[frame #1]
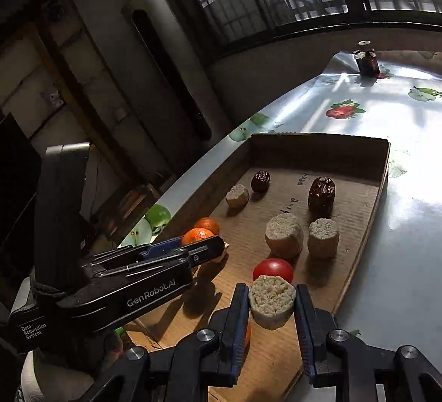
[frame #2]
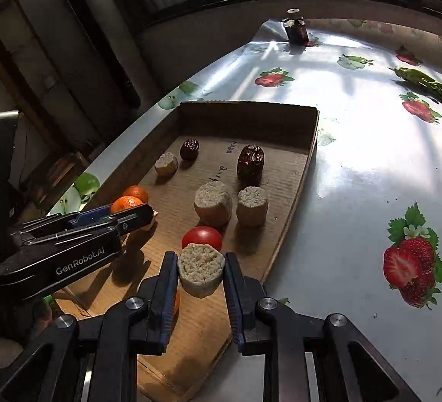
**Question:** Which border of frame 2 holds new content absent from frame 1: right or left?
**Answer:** right

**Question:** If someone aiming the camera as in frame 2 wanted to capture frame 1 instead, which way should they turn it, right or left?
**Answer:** left

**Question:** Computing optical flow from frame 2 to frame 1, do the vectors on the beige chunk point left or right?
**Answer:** right

